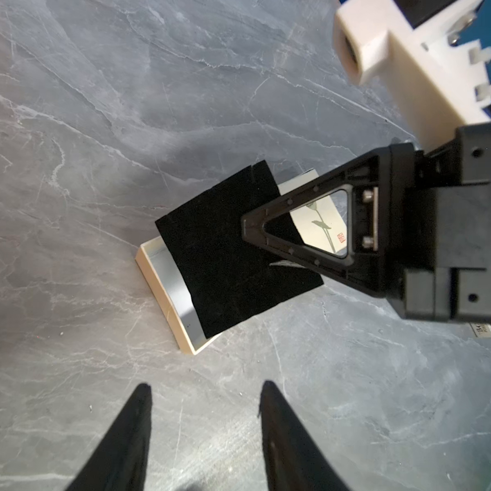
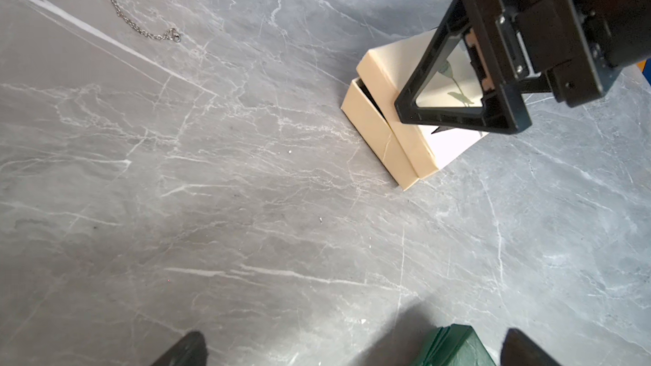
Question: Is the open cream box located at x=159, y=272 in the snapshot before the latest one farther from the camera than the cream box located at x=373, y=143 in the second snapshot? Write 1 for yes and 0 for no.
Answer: 0

